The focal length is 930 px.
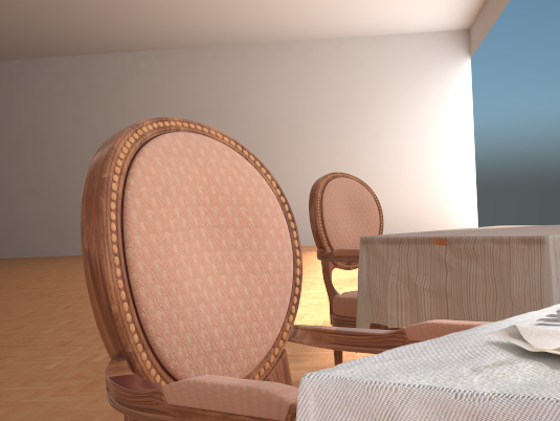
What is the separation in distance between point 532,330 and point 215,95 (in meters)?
17.8

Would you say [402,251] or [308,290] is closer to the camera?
[402,251]

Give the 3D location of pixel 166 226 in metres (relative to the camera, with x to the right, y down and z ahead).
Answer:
(-0.15, 0.02, 1.20)

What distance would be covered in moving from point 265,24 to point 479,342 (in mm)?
15951

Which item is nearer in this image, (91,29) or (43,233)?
(91,29)

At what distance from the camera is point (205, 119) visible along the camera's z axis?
60.0ft

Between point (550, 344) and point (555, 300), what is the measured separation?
2.06 m

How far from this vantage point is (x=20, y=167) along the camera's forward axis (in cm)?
1868

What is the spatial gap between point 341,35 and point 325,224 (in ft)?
47.2

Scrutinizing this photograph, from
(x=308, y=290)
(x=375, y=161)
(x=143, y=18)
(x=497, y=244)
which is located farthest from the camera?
(x=375, y=161)

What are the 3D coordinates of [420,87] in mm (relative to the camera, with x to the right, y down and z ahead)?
(2689, -2360, 17880)

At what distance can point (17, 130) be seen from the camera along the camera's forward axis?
735 inches

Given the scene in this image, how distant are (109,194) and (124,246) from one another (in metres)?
0.07

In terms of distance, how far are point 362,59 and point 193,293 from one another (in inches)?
674

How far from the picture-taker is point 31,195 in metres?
18.7

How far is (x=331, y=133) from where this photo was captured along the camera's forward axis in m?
18.1

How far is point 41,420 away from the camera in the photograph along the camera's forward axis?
363 centimetres

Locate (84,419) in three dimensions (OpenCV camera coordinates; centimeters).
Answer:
(-77, 82, 361)

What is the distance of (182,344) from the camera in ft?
3.93

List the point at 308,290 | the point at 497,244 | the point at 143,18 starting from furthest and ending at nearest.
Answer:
1. the point at 143,18
2. the point at 308,290
3. the point at 497,244

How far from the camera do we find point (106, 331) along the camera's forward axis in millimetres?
1149

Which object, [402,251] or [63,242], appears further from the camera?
[63,242]

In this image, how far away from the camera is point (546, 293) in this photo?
8.78ft
